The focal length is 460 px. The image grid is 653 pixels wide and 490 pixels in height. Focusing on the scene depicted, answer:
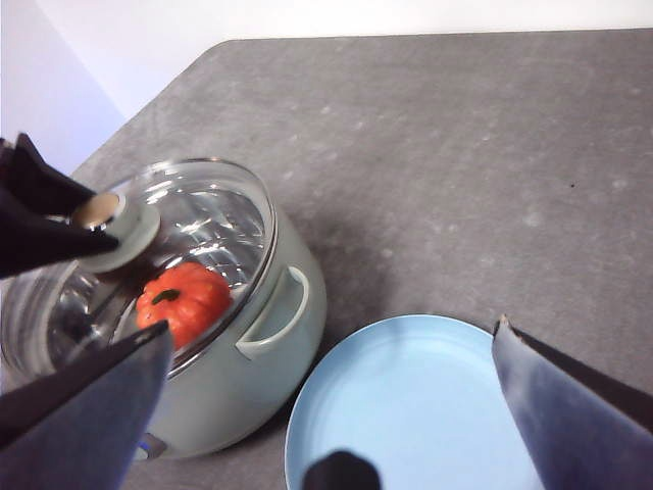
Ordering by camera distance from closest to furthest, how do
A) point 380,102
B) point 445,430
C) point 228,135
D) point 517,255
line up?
1. point 445,430
2. point 517,255
3. point 380,102
4. point 228,135

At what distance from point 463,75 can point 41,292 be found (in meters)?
0.564

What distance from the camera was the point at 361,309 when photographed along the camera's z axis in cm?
45.0

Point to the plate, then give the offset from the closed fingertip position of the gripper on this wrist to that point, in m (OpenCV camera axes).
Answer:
(408, 408), offset (0.013, 0.004, -0.051)

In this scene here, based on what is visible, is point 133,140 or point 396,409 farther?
point 133,140

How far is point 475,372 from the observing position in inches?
14.59

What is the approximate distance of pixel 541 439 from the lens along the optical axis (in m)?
0.056

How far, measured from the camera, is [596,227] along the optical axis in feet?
1.380

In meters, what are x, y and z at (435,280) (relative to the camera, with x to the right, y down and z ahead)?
(0.097, 0.035, 0.443)

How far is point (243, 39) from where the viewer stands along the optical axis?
982 millimetres

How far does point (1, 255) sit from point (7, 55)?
113.1 centimetres

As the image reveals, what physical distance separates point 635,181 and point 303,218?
346mm

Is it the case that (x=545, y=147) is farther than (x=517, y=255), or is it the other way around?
(x=545, y=147)

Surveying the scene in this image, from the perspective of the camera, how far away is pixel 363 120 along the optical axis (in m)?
0.648

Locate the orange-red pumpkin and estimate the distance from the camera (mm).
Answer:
(185, 298), 385 mm

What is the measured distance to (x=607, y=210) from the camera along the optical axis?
42.8 cm

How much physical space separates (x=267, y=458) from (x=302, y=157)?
59.3 centimetres

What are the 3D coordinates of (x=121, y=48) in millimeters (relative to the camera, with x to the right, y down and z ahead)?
(-565, -519, 1228)

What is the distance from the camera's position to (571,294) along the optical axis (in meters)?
0.389
